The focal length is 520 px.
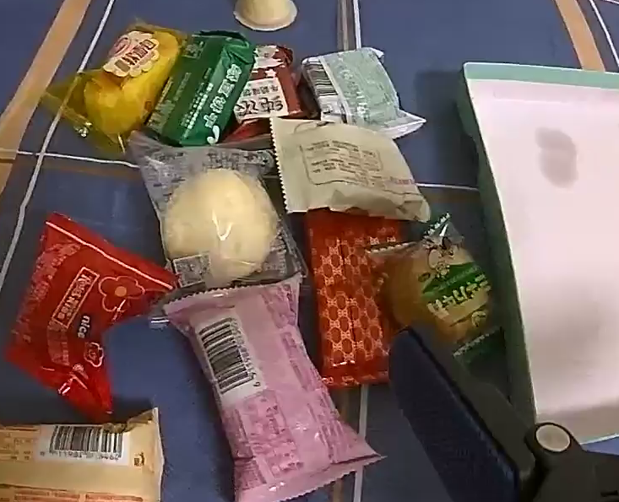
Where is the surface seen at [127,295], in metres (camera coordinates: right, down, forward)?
(-0.077, 0.020, 0.212)

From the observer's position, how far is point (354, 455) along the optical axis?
21.1cm

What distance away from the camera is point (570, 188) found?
30.9 cm

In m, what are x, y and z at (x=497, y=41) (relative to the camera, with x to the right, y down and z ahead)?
(0.157, -0.154, 0.368)

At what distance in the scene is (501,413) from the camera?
8.1 centimetres

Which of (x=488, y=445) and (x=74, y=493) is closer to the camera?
(x=488, y=445)

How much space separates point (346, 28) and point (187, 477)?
315mm

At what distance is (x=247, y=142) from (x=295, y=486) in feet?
0.576

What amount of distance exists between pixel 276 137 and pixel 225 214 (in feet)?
0.179

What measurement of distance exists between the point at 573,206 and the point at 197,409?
0.252m

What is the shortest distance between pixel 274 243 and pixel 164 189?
0.061m

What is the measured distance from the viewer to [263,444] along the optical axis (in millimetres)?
203

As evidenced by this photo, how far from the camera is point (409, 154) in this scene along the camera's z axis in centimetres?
31.4

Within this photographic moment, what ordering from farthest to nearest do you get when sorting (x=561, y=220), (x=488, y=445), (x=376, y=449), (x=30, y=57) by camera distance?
1. (x=30, y=57)
2. (x=561, y=220)
3. (x=376, y=449)
4. (x=488, y=445)

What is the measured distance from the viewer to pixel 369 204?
26.5cm

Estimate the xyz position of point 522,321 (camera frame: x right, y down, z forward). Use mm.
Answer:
(106, 37, 240)

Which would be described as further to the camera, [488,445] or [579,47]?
[579,47]

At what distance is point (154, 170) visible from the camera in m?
0.251

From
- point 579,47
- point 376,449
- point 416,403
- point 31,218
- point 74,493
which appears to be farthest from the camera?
point 579,47

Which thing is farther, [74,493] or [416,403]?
[74,493]

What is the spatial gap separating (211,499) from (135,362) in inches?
3.13

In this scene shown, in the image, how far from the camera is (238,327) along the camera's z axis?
22.4 cm

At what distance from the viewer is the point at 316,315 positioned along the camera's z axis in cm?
25.7
